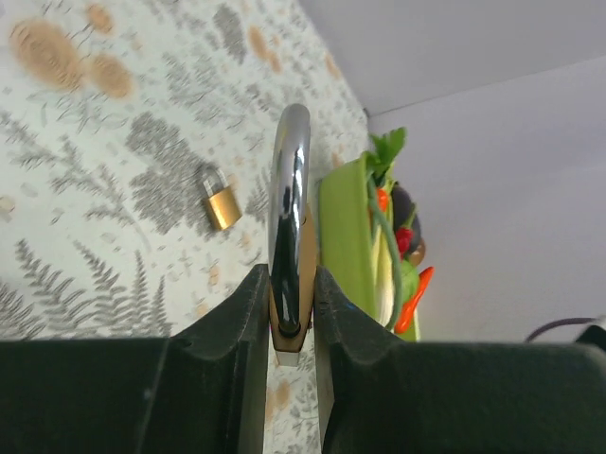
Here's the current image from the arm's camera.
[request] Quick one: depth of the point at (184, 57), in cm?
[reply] 32.0
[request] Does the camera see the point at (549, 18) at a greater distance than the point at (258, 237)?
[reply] yes
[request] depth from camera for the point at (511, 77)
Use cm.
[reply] 83.3
